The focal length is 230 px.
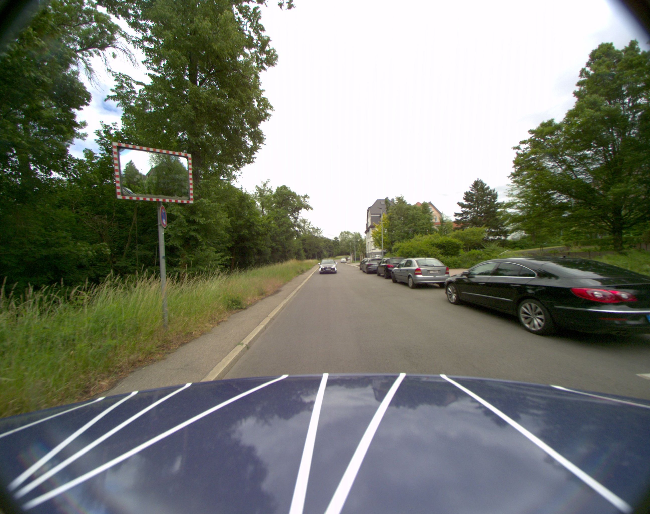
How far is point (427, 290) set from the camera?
10.9 meters

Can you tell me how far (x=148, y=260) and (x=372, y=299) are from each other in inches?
624

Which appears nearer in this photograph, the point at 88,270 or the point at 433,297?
the point at 433,297

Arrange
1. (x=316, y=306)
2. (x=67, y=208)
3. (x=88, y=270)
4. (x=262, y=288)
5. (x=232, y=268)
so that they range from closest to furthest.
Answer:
(x=316, y=306) < (x=262, y=288) < (x=88, y=270) < (x=67, y=208) < (x=232, y=268)

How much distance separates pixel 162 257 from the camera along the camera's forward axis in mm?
16503

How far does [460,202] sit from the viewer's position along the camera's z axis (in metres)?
40.6

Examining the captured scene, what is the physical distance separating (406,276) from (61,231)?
17.8m

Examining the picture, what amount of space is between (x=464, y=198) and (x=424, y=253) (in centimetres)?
2489

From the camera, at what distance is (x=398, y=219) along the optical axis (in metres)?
36.2

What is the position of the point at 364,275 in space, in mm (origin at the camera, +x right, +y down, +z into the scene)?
(3400, 1427, 20472)

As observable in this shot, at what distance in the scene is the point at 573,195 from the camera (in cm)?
1215

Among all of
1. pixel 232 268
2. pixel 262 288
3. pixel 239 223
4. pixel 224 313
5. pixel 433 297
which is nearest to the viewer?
pixel 224 313

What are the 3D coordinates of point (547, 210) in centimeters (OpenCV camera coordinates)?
(1264, -276, 1303)

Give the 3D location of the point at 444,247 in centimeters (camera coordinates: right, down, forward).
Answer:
(1175, -124, 2268)

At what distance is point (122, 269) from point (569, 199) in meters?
28.8

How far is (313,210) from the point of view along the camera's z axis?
48.9 m

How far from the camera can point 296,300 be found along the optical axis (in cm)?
917

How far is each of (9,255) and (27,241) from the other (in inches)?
39.6

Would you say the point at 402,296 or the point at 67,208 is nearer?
the point at 402,296

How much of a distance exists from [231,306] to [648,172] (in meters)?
18.3

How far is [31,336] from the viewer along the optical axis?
3.24 metres

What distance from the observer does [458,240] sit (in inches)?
896

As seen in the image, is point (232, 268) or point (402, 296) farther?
point (232, 268)
